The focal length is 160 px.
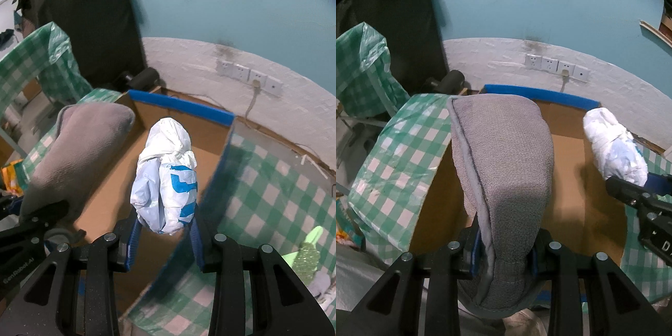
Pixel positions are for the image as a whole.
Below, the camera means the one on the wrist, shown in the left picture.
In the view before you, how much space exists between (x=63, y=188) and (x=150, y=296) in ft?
0.652

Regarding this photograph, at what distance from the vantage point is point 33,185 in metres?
0.102

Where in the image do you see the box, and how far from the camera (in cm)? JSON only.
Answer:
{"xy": [110, 194], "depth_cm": 29.9}

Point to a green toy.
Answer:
(306, 256)

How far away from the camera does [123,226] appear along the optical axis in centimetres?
8.7

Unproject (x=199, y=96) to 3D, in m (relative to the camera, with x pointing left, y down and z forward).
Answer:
(-0.191, -0.439, 0.892)

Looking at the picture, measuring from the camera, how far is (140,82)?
818mm

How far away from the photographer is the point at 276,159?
0.269 m

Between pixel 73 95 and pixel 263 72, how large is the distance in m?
0.831

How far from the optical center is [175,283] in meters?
0.192

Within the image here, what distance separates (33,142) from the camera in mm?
1018

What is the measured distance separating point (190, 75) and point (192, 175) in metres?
0.892

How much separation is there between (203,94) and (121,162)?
74.7 centimetres

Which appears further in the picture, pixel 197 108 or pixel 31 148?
pixel 31 148

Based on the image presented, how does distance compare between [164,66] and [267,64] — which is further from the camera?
[164,66]

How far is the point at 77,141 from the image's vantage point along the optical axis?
14.9 centimetres

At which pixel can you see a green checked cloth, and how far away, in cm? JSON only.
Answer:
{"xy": [288, 186], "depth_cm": 24.7}

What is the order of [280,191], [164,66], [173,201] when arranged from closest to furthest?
[173,201]
[280,191]
[164,66]

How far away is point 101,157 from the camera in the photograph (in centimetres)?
16.1

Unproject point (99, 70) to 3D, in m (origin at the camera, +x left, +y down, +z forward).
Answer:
(0.362, -0.520, 0.677)
